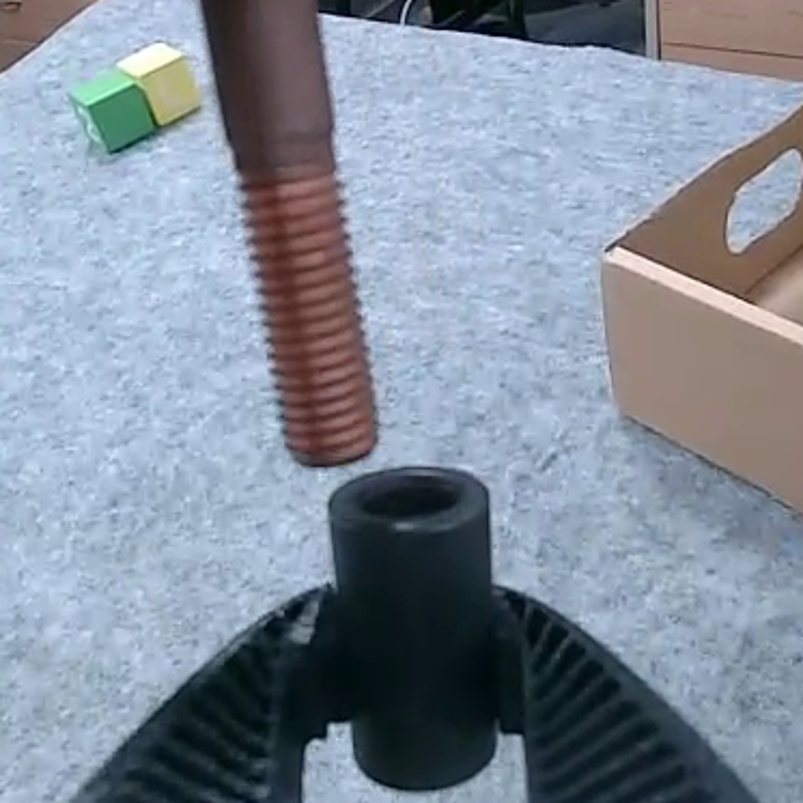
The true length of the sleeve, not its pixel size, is 4 centimeters.
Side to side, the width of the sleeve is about 2 centimeters.
